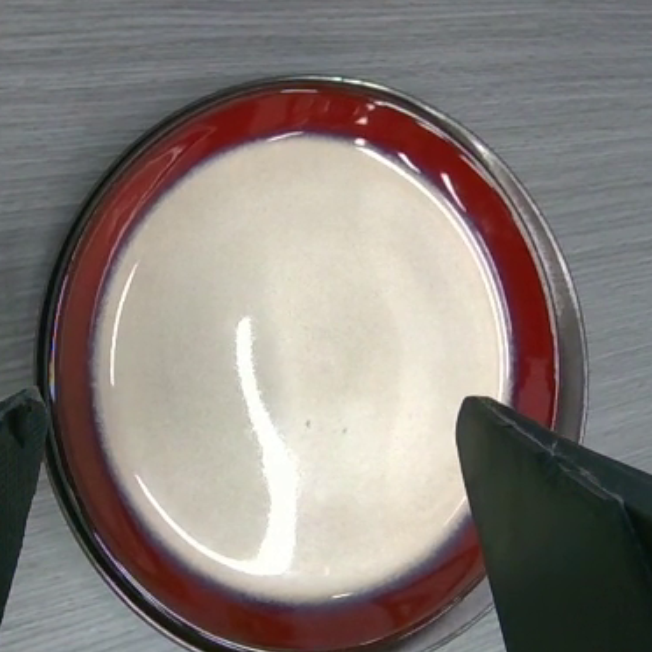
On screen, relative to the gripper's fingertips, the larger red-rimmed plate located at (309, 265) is higher.
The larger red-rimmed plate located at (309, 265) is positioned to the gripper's right.
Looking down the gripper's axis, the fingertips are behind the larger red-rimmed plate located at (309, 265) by 9.7 cm.
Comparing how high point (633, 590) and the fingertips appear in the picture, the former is lower.
